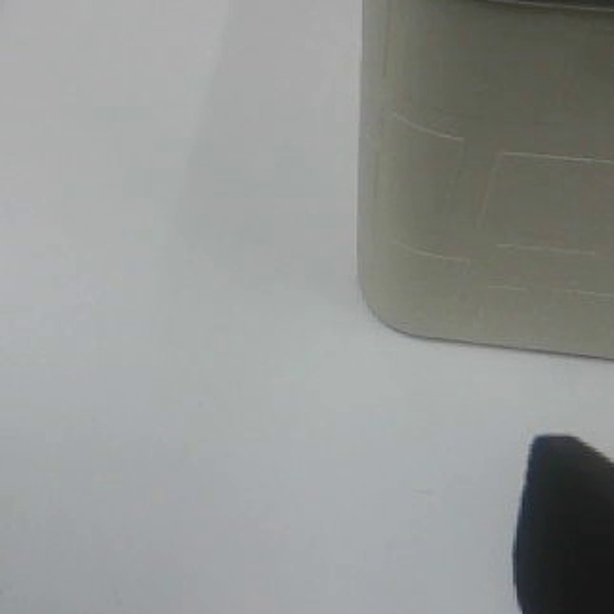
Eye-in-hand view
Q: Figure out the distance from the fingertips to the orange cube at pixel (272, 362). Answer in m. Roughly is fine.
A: not visible
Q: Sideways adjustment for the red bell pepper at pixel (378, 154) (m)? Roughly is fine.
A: no red bell pepper in this image
Q: how far is the beige basket at pixel (588, 197) in front of gripper along the direction its pointing
Answer in m. Roughly is fine.
A: 0.22
